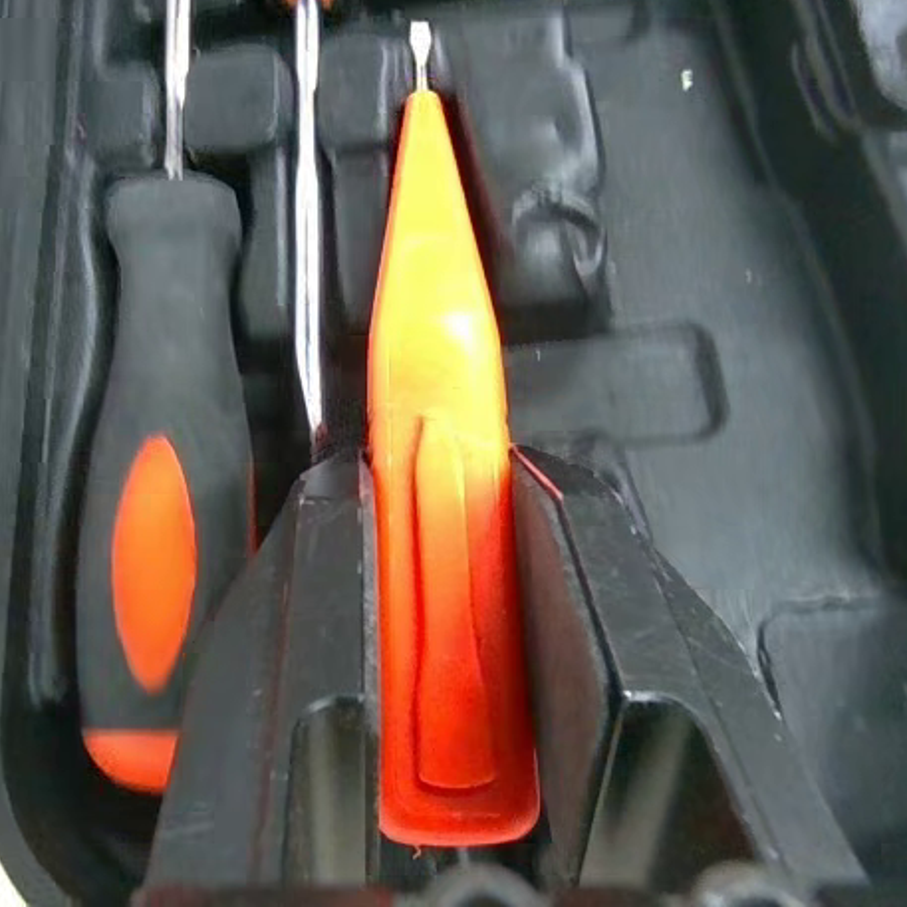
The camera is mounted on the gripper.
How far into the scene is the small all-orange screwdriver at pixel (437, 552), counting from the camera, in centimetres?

8.4 cm from the camera.

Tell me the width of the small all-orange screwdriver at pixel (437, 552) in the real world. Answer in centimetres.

I'd put it at 1.6 cm.

